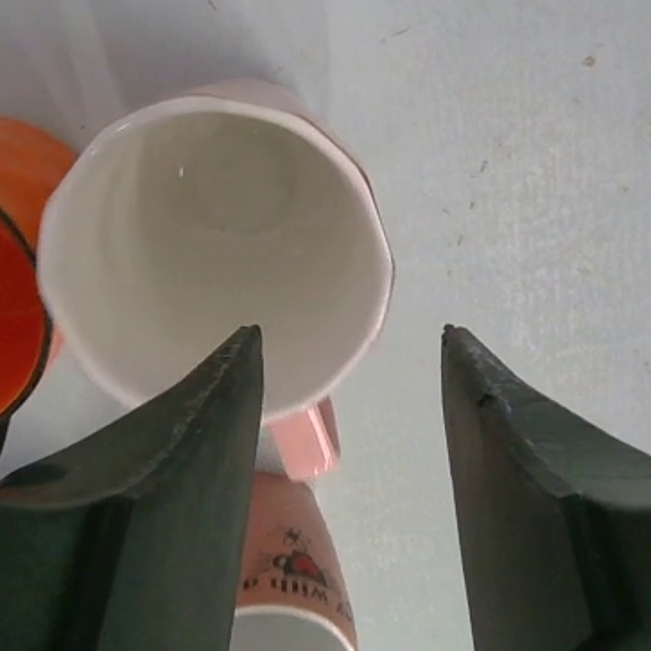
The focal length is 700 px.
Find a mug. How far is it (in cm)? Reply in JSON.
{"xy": [214, 216], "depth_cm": 27.2}
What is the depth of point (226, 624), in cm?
11.2
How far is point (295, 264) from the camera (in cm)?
24.7
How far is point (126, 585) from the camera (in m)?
0.064
